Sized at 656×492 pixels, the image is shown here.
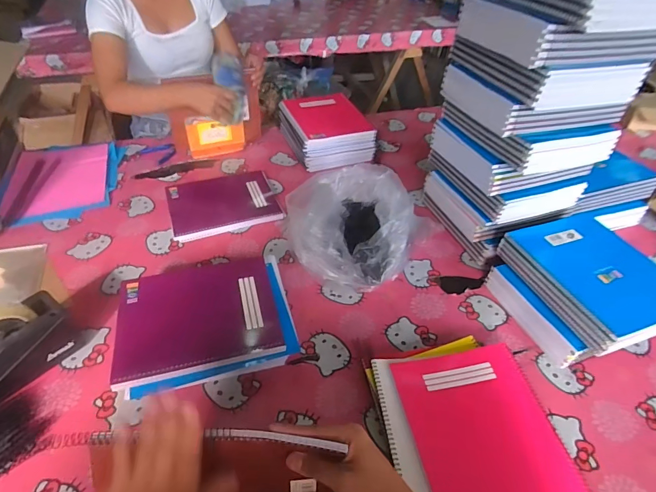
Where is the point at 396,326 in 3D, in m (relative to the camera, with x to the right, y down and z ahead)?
(0.128, 0.149, 0.730)

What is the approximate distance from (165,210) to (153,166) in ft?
0.75

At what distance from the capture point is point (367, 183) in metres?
0.89

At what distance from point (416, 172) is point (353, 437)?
0.88m

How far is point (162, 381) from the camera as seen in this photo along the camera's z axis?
0.59 meters

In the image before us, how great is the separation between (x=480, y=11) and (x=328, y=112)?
0.59m

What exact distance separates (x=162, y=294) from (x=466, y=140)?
648 millimetres

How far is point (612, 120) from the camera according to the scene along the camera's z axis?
707mm

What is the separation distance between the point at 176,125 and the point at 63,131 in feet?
4.82

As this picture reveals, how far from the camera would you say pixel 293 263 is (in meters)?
0.84

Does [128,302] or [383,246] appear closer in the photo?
[128,302]

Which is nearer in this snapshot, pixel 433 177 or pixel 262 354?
pixel 262 354

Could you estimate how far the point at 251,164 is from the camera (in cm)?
113.2

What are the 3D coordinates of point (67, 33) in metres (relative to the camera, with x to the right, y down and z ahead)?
(-1.364, -1.113, 2.066)

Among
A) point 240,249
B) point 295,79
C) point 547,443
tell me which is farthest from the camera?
point 295,79

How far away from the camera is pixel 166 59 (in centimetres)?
120.2

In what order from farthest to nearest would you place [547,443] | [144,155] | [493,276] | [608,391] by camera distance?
[144,155] → [493,276] → [608,391] → [547,443]

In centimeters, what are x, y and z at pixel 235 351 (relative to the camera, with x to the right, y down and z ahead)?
(-14.5, 16.6, 62.1)

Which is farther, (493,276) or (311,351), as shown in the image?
(493,276)

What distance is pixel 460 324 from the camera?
2.432 feet

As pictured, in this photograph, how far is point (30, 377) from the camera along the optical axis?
0.63 metres

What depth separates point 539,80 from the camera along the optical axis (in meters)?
0.59

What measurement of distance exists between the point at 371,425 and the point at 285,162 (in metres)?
0.78
